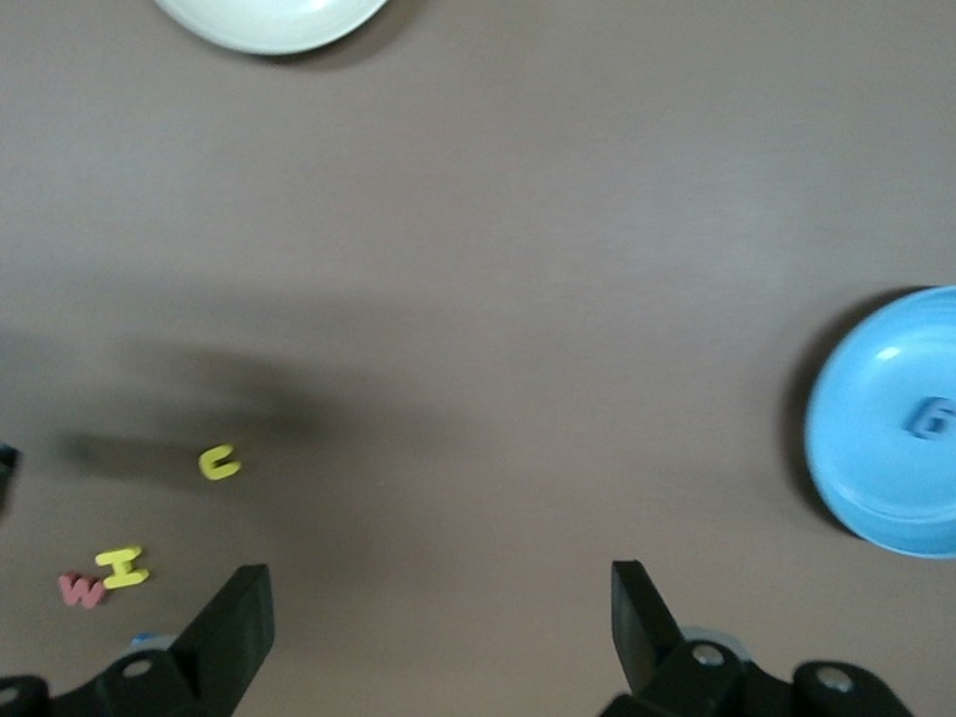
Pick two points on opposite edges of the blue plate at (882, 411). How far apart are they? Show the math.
Physical span ~ 17.4 cm
Opposite edges: (881, 309), (881, 545)
Span in pixels = 545 - 309 = 236 px
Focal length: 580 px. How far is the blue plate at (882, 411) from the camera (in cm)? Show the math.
Distance from the camera = focal length * physical span / span in pixels = 580 * 17.4 / 236 = 42.8 cm
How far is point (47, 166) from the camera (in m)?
0.411
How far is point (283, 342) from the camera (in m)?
0.428
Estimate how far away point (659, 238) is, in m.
0.412
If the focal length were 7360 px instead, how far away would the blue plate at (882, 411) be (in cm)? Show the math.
Distance from the camera = focal length * physical span / span in pixels = 7360 * 17.4 / 236 = 542.6 cm
